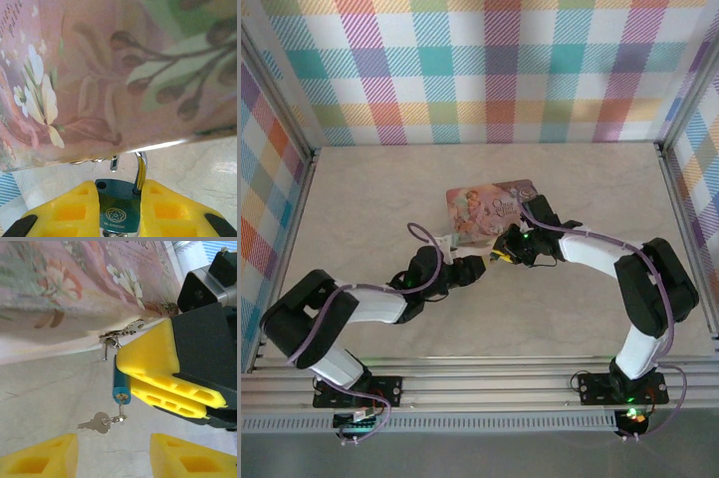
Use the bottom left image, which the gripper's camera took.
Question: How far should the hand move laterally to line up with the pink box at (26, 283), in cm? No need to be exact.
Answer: That's 3 cm left.

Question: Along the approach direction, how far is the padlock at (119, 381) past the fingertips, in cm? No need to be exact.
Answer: Approx. 4 cm.

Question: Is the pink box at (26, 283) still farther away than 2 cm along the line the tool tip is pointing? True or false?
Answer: False.

